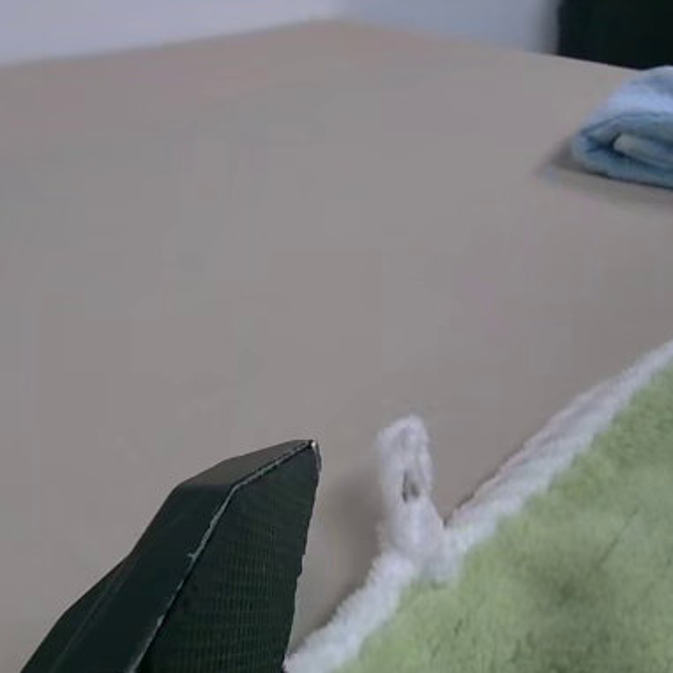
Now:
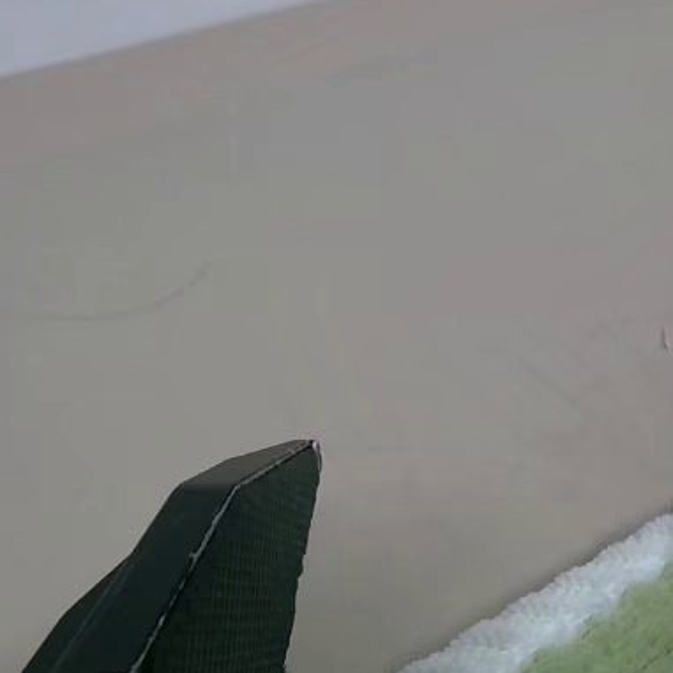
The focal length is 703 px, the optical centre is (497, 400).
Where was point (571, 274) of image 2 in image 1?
[155, 421]
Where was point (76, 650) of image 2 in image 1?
on the gripper
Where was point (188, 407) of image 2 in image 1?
out of view
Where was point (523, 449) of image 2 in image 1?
hidden
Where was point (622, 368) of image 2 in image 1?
hidden
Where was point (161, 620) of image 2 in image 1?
on the gripper
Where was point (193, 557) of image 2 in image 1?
on the gripper
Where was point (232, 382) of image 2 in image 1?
out of view
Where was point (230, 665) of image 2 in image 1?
on the gripper
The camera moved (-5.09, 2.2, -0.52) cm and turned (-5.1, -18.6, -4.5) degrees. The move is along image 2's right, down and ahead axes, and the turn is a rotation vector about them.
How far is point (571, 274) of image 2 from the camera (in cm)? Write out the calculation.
In image 1: (155, 421)
Lens distortion: small
Corrected for the turn = (155, 421) rotated by (5.1, 18.6, 4.5) degrees = (408, 343)
Shift in x = 408 - 571 = -163 px
Pixels from centre = 408 - 497 = -89 px
Depth = (focal length · move right - pixels from centre · move ahead) / shift = (703 · (-5.09) - (-89) · (-0.52)) / (-163) = (-3578.27 - 46.28) / (-163) = -3624.55 / (-163) = 22.2 cm
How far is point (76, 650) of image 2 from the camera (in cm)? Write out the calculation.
In image 1: it moves with the camera, so can't triangulate
Depth ≈ 5.8 cm
